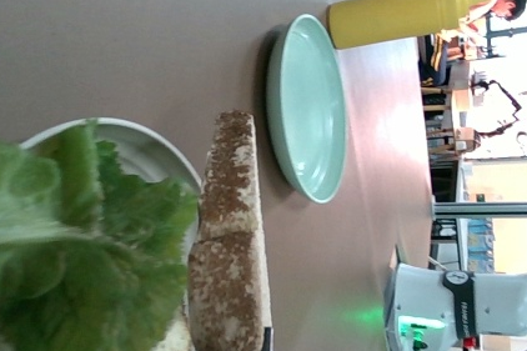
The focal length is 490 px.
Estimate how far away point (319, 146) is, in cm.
57.8
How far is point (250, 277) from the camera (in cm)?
13.0
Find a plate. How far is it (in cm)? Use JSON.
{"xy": [306, 108], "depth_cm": 55.4}
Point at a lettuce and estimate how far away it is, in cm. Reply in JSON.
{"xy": [59, 236], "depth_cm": 18.8}
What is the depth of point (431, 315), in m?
0.873
